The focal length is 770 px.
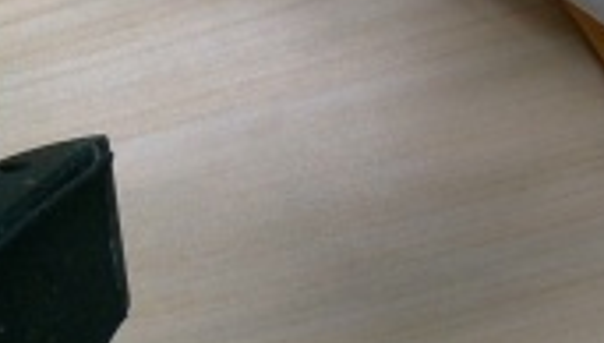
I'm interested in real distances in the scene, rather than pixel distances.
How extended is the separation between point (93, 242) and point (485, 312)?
8.5cm

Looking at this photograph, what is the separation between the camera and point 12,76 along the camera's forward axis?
0.573 feet

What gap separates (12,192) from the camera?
0.083 m

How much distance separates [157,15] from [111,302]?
0.303ft

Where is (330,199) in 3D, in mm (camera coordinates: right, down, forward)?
(6, 6, 158)

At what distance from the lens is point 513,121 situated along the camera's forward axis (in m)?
0.156

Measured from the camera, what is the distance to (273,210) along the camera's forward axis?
15.9 centimetres

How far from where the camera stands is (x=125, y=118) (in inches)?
6.64

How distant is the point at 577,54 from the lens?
0.157 metres

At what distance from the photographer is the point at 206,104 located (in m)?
0.167

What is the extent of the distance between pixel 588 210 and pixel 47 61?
4.63 inches

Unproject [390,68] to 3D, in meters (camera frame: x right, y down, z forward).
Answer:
(0.019, -0.022, 0.163)

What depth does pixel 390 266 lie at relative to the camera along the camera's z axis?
0.153 metres

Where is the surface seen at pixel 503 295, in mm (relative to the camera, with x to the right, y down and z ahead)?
(40, 25, 148)

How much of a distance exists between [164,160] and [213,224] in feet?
0.056

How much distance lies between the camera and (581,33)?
0.158 meters

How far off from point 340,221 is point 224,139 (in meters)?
0.030
